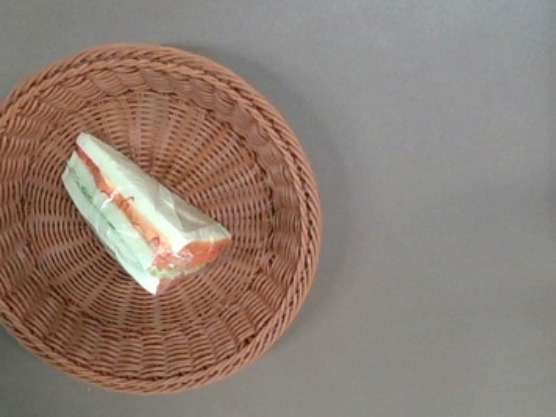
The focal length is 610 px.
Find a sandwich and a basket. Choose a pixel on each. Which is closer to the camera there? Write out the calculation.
Sandwich: at (141, 213), depth ≈ 43.8 cm
Basket: at (30, 285), depth ≈ 53.5 cm
Comparison: 43.8 < 53.5
Closer: sandwich
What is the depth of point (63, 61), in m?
0.454
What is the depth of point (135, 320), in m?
0.555
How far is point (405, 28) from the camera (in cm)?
50.0
